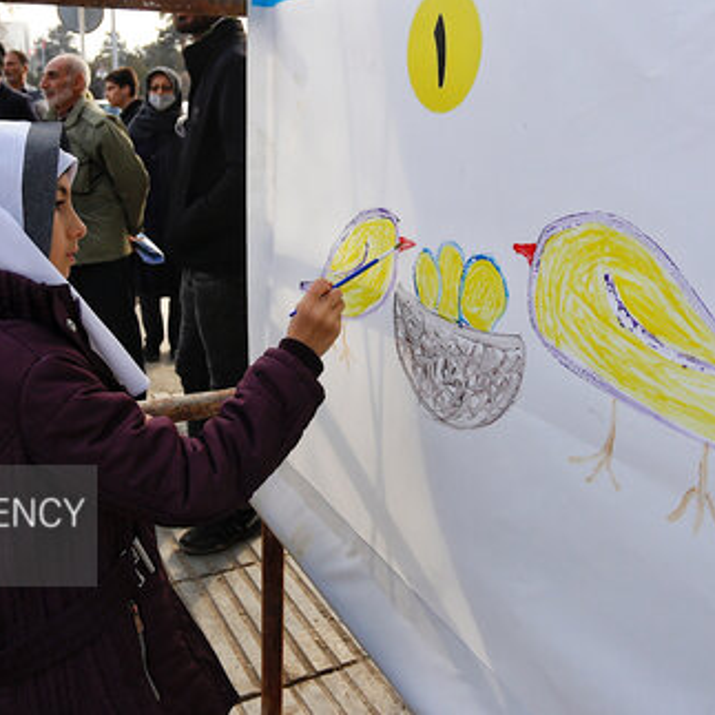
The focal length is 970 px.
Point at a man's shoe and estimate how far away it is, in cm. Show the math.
Pixel: (220, 534)
Opposite edges: (180, 547), (260, 521)
Span in pixels = sqrt((260 - 180)^2 + (547 - 521)^2) = 84 px
Actual span ≈ 27.7 cm
Distance from the camera = focal length * actual span / span in pixels = 970 * 27.7 / 84 = 319.9 cm
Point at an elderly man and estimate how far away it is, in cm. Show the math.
Pixel: (100, 198)
Opposite edges: (74, 56), (136, 361)
Span in pixels = sqrt((136 - 74)^2 + (361 - 56)^2) = 311 px
Actual span ≈ 127.8 cm
Distance from the camera = focal length * actual span / span in pixels = 970 * 127.8 / 311 = 398.6 cm
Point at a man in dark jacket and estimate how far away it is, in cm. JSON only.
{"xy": [213, 213], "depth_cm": 284.1}
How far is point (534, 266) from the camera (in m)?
1.419
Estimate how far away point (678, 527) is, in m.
1.280
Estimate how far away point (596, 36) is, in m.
1.328
